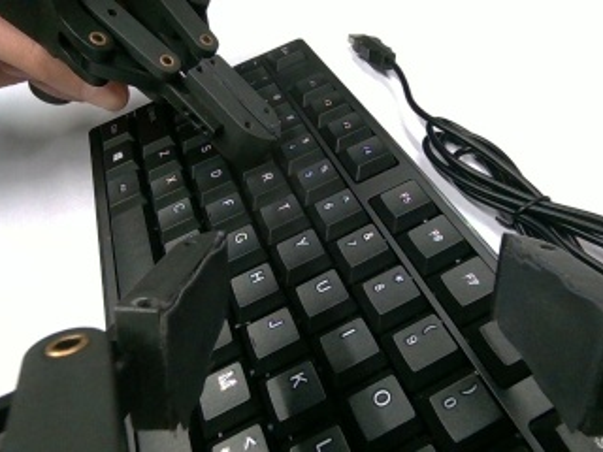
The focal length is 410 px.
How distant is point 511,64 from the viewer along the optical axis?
209 mm

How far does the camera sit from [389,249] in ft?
0.436

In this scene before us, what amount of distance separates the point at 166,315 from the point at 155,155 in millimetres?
146

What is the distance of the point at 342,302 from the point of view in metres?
0.126

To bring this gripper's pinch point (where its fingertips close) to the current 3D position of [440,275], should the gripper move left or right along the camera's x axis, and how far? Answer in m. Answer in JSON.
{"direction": "right", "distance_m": 0.028}

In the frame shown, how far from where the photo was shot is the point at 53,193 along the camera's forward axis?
220mm

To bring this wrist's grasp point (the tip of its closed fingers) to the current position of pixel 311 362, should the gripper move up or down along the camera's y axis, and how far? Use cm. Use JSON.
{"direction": "down", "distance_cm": 3.1}

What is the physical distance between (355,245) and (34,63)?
147 mm

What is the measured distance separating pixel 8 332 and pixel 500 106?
0.782 ft

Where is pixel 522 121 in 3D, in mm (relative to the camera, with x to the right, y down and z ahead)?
(102, -48, 184)

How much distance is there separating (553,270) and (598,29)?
0.214 metres

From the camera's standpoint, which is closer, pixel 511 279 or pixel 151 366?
pixel 151 366

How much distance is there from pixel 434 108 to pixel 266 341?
14.4cm

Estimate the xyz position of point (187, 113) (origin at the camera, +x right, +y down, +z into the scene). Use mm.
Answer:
(-46, -45, 168)

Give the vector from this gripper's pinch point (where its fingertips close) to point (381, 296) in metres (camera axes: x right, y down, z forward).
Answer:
(0.010, 0.013, 0.011)

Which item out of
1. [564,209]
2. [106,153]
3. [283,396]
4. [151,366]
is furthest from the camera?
[106,153]

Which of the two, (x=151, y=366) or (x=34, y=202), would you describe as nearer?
(x=151, y=366)

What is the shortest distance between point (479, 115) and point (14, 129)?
27.9 cm

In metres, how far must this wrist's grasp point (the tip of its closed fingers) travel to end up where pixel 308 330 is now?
0.030

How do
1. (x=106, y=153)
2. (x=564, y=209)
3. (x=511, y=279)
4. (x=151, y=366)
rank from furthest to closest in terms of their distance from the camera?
(x=106, y=153), (x=564, y=209), (x=511, y=279), (x=151, y=366)

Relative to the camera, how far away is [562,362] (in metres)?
0.069

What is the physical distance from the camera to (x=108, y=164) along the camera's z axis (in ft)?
0.648

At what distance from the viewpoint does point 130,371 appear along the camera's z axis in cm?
6.3

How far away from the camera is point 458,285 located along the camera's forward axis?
0.119 metres

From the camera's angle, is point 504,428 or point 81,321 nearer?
point 504,428

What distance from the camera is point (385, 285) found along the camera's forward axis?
0.411 feet

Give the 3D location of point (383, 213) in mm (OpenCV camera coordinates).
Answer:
(29, -4, 144)
